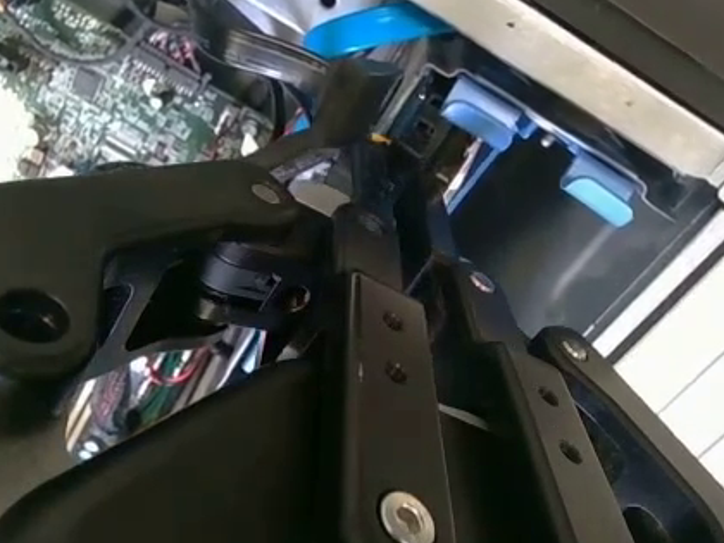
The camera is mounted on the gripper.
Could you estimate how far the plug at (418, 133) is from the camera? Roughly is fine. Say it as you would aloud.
Sixteen centimetres.
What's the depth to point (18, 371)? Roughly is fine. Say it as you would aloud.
Seven centimetres.
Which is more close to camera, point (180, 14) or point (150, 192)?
Point (150, 192).
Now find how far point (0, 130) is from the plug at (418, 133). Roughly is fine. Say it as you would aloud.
Twenty-four centimetres.
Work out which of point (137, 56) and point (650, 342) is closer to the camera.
Point (137, 56).
